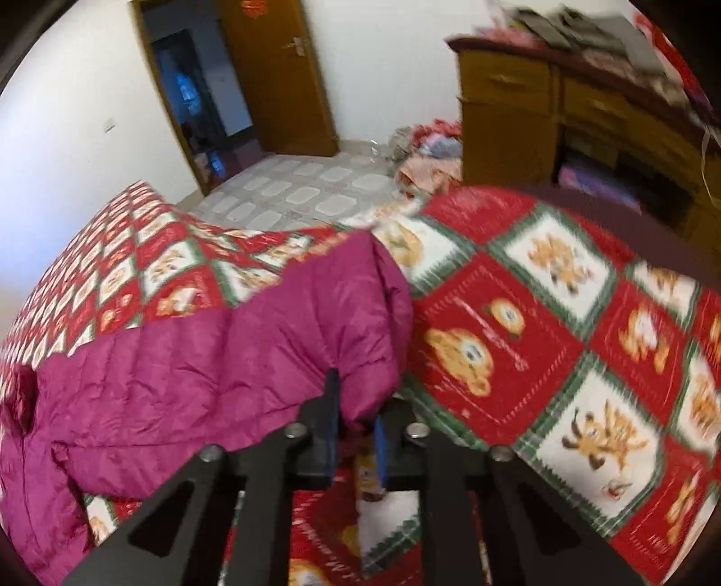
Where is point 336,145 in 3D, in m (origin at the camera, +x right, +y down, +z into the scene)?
(-0.126, -1.237, 1.858)

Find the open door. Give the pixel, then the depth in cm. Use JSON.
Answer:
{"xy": [279, 77], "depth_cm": 151.6}

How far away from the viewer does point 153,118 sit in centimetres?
127.7

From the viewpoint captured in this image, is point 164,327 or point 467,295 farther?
point 164,327

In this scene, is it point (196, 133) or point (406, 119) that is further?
point (196, 133)

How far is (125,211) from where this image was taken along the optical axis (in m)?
0.54

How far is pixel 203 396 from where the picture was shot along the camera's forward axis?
149 millimetres

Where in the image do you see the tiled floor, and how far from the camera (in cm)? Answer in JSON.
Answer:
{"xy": [310, 188], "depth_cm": 164.3}

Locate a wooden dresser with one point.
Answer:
[563, 117]

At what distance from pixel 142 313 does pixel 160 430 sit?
166mm

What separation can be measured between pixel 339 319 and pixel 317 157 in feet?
7.40

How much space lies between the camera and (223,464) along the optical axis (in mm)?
60

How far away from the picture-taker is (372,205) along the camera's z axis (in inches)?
54.04

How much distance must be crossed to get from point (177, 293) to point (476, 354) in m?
0.27

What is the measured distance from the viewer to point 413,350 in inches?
5.78

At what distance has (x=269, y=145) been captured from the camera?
2290 mm

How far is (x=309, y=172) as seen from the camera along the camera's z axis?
182.0 centimetres

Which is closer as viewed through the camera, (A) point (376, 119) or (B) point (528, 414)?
(B) point (528, 414)

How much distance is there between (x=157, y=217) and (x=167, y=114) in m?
1.89

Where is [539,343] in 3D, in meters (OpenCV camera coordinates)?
(0.106, 0.020, 0.132)
